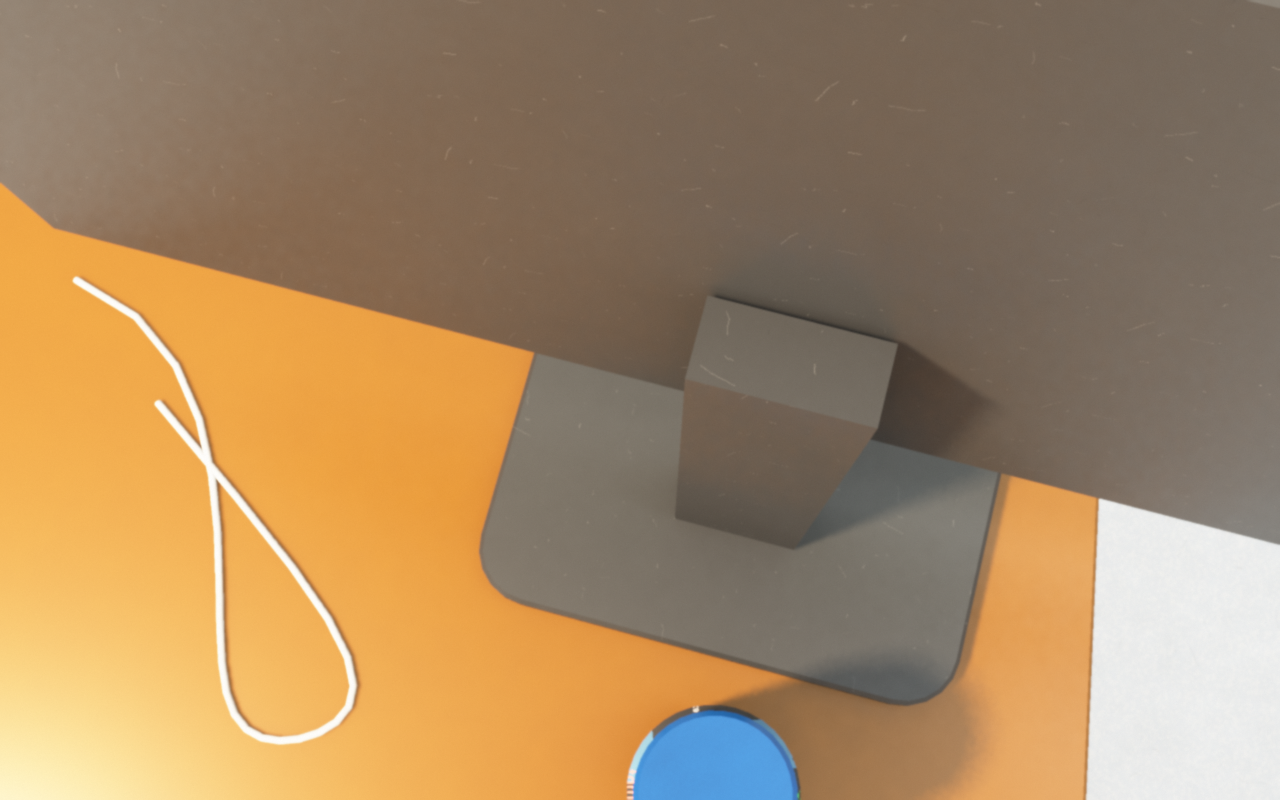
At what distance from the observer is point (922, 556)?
689 millimetres

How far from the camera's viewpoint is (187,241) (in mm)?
545

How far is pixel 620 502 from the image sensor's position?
69.6 centimetres

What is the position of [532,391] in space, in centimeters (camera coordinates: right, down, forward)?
(-4.9, -0.4, 70.7)

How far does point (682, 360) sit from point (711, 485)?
3.13 inches

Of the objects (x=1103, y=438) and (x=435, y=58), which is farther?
(x=1103, y=438)

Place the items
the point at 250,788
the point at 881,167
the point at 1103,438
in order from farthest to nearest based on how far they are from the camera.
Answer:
1. the point at 250,788
2. the point at 1103,438
3. the point at 881,167

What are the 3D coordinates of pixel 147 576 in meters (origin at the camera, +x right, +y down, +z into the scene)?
(-0.223, 0.080, 0.701)

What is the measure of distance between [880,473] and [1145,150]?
0.42 m

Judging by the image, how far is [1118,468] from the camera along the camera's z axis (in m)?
0.51

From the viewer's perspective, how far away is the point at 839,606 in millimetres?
684

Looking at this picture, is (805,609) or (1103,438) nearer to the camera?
(1103,438)

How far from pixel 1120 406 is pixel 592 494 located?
0.30m

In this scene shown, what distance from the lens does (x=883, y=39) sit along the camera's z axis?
0.27 m

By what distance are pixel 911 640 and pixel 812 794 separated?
0.263 ft

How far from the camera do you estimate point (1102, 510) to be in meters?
1.61

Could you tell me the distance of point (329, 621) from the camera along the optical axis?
692mm

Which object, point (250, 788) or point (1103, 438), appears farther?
point (250, 788)

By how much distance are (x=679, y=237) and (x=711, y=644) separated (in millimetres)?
321

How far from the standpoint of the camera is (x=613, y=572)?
689 mm

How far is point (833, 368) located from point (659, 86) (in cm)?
14.1

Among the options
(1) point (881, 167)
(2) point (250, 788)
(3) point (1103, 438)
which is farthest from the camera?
(2) point (250, 788)

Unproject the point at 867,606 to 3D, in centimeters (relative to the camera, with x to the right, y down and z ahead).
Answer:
(10.1, 9.1, 68.4)
